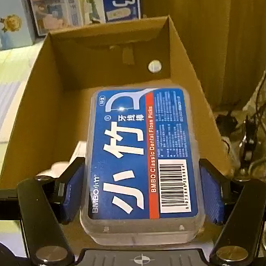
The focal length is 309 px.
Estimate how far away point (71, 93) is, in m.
0.568
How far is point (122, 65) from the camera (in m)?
0.553
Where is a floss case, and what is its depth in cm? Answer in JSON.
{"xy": [142, 156], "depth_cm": 13.0}
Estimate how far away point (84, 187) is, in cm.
12.1
